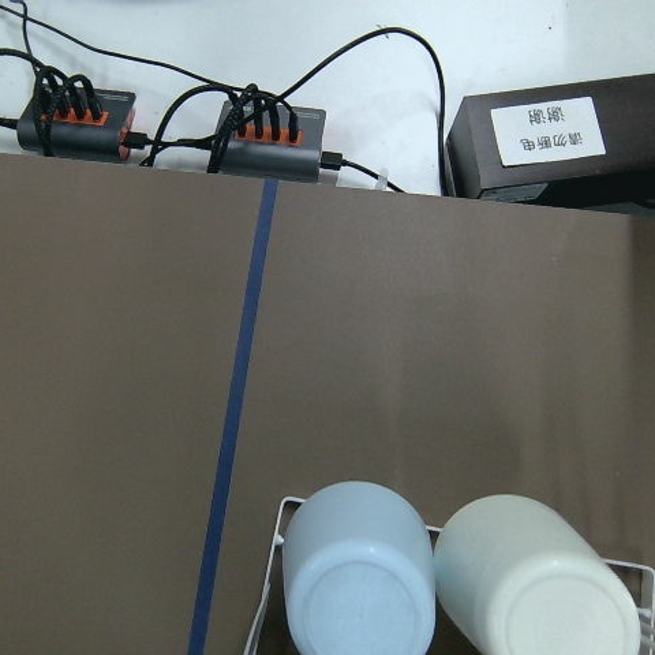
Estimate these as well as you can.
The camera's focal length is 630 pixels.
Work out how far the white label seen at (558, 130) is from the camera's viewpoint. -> 490 mm
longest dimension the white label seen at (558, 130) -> 80 mm
